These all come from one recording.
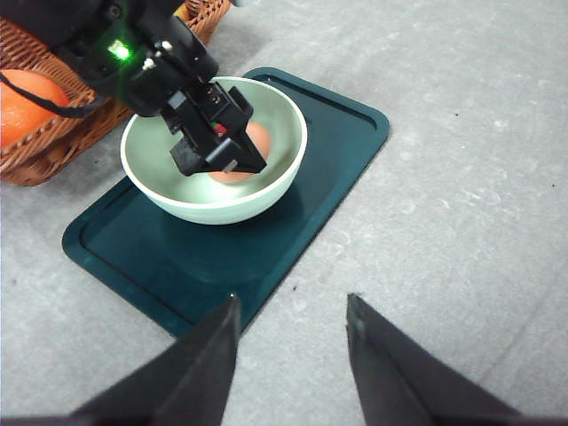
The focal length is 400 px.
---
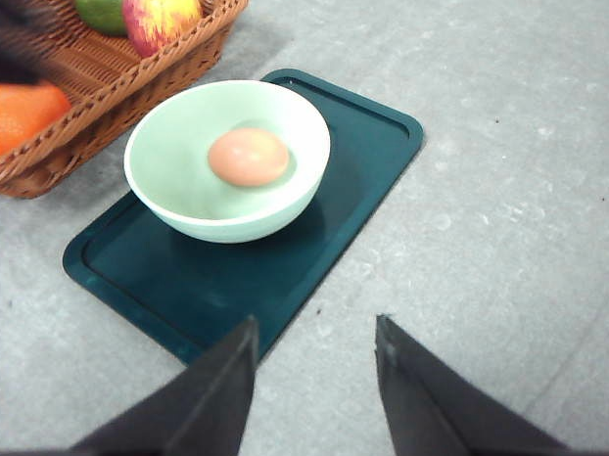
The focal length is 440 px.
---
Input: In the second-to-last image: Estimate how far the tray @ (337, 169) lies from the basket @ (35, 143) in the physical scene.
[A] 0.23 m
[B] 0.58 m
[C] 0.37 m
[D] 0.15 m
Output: A
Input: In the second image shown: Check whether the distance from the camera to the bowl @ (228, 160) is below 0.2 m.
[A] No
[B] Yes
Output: A
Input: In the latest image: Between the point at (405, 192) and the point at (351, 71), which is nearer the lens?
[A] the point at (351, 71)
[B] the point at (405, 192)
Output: B
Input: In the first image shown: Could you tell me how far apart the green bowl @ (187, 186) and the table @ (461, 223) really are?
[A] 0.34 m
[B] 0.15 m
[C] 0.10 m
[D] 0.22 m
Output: D
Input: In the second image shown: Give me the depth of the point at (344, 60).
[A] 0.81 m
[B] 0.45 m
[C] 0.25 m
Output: B
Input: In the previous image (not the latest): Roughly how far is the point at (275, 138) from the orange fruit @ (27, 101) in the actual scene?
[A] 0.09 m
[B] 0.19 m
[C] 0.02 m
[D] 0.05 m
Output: B
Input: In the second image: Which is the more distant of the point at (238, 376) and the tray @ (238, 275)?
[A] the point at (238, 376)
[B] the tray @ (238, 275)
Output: B
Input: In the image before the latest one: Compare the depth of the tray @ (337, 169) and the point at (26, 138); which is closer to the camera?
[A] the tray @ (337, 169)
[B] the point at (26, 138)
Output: B
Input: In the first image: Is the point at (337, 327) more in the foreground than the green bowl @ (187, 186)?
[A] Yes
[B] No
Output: A
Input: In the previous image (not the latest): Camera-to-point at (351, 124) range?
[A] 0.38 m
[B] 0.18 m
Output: A
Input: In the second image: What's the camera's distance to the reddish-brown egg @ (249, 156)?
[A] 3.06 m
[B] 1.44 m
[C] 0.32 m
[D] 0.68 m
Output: C
